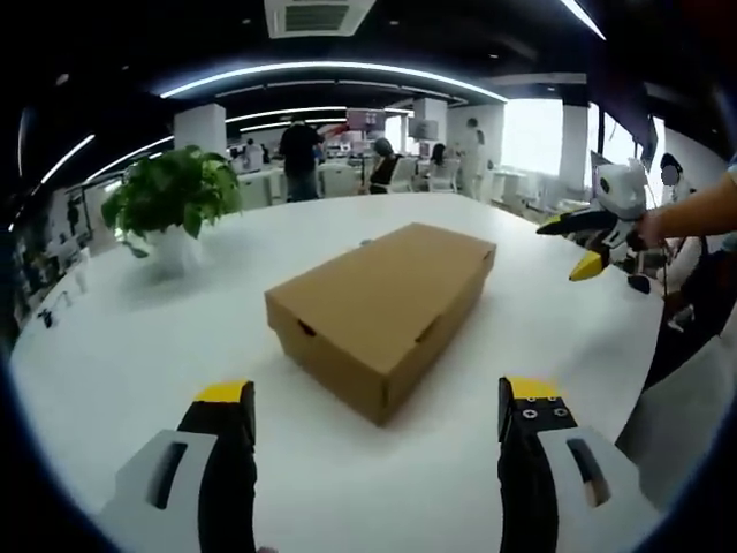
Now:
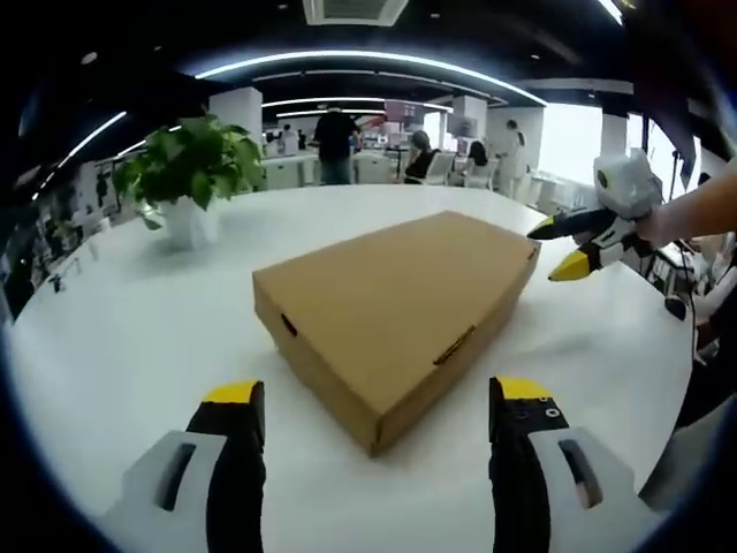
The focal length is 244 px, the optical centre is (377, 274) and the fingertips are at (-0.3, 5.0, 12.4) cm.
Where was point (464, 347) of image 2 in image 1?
[436, 329]
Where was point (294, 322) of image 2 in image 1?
[311, 324]
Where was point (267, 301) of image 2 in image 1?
[285, 314]
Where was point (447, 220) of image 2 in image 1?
[415, 232]
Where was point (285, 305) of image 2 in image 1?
[299, 314]
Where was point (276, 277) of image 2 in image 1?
[289, 293]
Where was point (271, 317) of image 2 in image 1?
[284, 326]
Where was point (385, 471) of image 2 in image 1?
[391, 436]
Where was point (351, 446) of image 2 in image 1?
[360, 422]
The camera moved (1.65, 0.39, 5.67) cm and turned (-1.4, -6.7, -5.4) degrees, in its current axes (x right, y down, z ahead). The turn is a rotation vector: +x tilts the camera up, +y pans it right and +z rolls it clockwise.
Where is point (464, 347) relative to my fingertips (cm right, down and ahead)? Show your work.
Match in image 1: (436, 329)
Lens distortion: too large to triangulate
Estimated depth ≈ 13.6 cm
Right of the camera ≈ 5.3 cm
Down from the camera ≈ 4.4 cm
Offset = (right, down, depth) − fingertips = (5.3, 4.4, 13.6) − (-0.3, 5.0, 12.4) = (5.6, -0.6, 1.2) cm
Would closing now pinch that exact spot? no
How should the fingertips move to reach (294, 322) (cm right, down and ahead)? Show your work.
Match in image 1: (311, 324)
Lens distortion: small
Corrected for the turn = (311, 324) rotated by (1.4, 6.7, 5.4) degrees = (337, 312)
Disparity in x = 337 − 294 = 43 px
Pixels from centre = 337 − 377 = -40 px
Depth = (focal length × move right − pixels from centre × move ahead) ÷ disparity = (244 × 1.65 − (-40) × 5.67) ÷ 43 = (402.6 − (-226.8)) ÷ 43 = 629.4 ÷ 43 = 14.6 cm
Right of the camera ≈ -5.3 cm
Down from the camera ≈ 3.0 cm
Offset = (right, down, depth) − fingertips = (-5.3, 3.0, 14.6) − (-0.3, 5.0, 12.4) = (-5.0, -2.0, 2.2) cm
Would closing now pinch that exact spot? no
